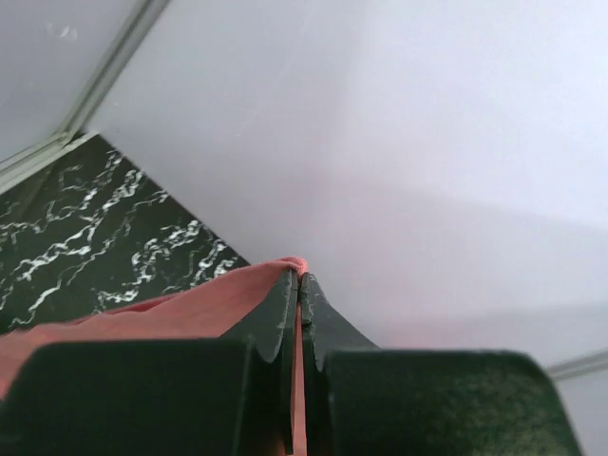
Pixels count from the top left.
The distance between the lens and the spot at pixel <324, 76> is 24.1 inches.
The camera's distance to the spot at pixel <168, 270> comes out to 28.4 inches.
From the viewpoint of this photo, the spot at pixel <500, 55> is 21.7 inches away.
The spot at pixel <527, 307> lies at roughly 33.3 inches from the camera.
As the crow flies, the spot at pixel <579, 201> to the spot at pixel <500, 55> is 12.6 inches.
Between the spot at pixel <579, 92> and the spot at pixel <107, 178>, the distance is 32.7 inches.
